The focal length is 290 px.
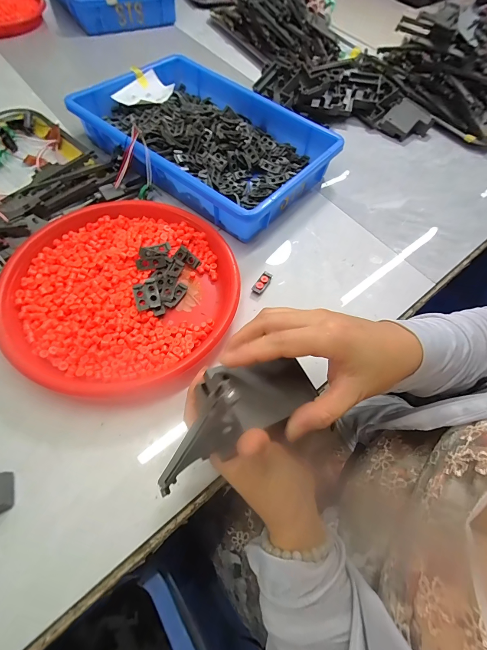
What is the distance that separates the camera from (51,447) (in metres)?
0.28

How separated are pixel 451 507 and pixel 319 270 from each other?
0.970 feet

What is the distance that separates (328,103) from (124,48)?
1.725 feet

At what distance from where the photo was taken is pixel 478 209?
48.5cm

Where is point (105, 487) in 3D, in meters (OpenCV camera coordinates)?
(-0.125, 0.147, 0.265)

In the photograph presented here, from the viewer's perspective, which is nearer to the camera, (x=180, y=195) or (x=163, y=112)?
(x=180, y=195)

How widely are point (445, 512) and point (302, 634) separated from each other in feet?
0.42

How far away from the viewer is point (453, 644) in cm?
14.4

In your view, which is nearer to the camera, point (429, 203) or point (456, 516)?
point (456, 516)

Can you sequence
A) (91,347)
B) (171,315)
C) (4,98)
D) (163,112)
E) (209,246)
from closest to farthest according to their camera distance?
(91,347)
(171,315)
(209,246)
(163,112)
(4,98)

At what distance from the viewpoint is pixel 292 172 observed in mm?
462

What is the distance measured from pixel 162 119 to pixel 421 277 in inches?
18.78

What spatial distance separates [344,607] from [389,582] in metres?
0.04

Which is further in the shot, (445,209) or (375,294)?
(445,209)

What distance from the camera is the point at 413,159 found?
55.7cm

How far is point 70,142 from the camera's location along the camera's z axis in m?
0.47

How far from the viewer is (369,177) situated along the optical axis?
0.51 m

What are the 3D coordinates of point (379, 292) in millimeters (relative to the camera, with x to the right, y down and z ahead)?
(192, -46, 402)

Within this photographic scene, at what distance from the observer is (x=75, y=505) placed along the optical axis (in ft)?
0.85

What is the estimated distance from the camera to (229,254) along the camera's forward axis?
14.30 inches

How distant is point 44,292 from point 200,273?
0.587 feet

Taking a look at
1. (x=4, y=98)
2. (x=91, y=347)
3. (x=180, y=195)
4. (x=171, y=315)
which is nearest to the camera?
(x=91, y=347)

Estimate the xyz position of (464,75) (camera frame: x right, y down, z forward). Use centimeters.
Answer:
(43.1, -48.6, 55.3)
